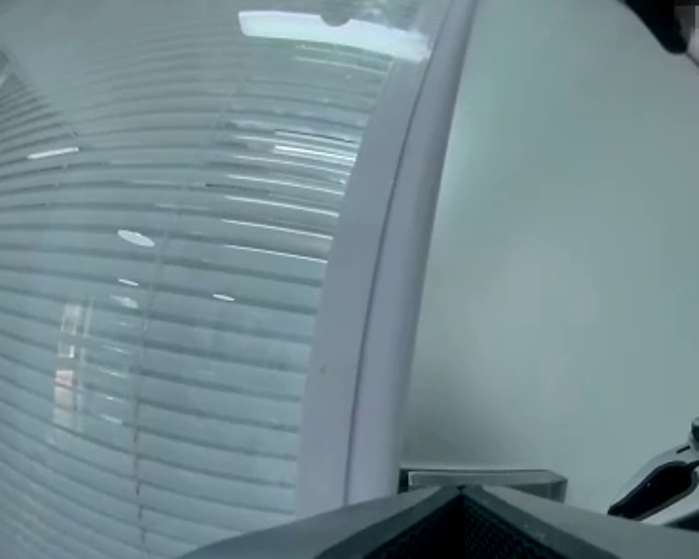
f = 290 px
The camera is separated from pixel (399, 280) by 8.1 in.
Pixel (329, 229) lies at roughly 9.0 in from the camera.
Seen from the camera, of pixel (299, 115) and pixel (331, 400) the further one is pixel (299, 115).
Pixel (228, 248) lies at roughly 9.3 in from the camera.
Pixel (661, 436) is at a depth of 7.0 in.
